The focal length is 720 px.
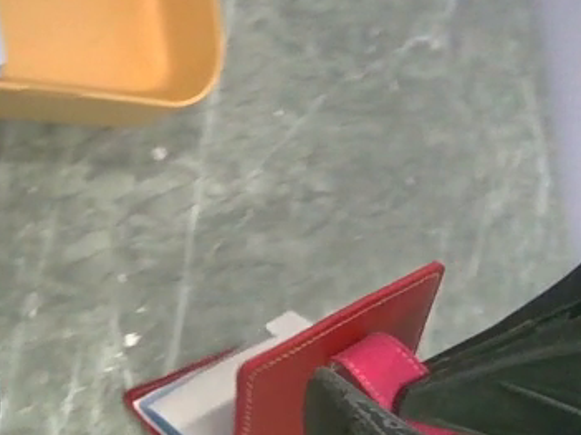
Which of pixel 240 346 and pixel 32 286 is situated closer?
pixel 32 286

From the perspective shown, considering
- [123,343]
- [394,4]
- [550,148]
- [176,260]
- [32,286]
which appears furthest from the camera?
[550,148]

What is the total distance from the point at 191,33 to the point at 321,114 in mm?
132

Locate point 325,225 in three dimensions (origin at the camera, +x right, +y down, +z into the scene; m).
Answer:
(0.020, 0.006, 0.446)

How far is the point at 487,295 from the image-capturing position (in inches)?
22.86

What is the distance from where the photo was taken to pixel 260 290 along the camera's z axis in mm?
395

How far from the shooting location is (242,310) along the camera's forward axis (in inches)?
15.03

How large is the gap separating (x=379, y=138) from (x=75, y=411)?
0.965ft

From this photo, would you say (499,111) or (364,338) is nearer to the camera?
(364,338)

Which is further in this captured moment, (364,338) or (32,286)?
(32,286)

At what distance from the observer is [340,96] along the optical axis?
18.92 inches

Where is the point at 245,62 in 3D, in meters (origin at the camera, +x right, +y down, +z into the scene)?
(-0.027, -0.088, 0.419)

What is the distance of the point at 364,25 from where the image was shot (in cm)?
51.7

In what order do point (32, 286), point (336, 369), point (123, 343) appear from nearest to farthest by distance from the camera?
point (336, 369), point (32, 286), point (123, 343)

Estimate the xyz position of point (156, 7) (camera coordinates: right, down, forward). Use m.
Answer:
(-0.067, -0.104, 0.361)

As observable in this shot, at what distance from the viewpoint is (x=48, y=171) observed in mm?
308

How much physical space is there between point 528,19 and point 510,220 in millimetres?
214

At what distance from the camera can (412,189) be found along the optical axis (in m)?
0.527

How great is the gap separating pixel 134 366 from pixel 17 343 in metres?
0.061

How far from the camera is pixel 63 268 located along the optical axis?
0.997ft

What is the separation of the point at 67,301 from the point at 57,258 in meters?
0.019

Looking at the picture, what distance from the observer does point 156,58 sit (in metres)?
0.357

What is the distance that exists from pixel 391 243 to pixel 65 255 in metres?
0.251
